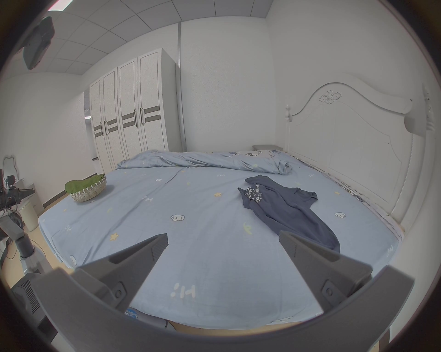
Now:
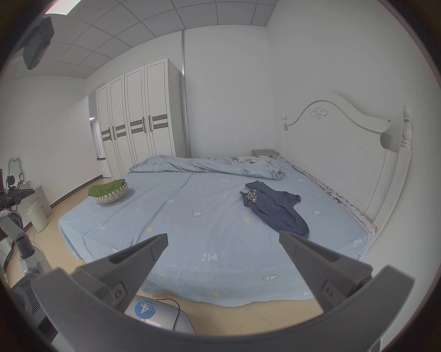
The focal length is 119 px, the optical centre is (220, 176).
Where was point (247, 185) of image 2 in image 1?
[247, 180]
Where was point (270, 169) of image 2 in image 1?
[276, 161]
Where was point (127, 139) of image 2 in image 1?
[118, 134]
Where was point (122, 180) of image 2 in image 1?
[102, 175]
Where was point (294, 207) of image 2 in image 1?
[311, 208]
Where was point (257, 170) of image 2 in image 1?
[260, 163]
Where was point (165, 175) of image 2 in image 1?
[152, 171]
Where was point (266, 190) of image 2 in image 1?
[272, 185]
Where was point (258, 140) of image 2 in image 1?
[259, 135]
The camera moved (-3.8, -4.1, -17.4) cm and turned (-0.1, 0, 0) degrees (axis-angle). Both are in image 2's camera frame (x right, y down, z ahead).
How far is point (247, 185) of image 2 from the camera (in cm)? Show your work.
In image 1: (247, 180)
Lens distortion: small
With the camera's turn undone = (247, 180) rotated by (0.1, 0, 0) degrees = (247, 180)
Parallax in y = 180 - 185 = -5 px, too small to triangulate
Depth by eye ≈ 77.8 cm
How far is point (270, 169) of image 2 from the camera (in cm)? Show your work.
In image 1: (276, 161)
Lens distortion: small
With the camera's turn undone = (276, 161) rotated by (0.1, 0, 0) degrees = (276, 161)
Parallax in y = 161 - 169 = -8 px, too small to triangulate
Depth by eye ≈ 89.2 cm
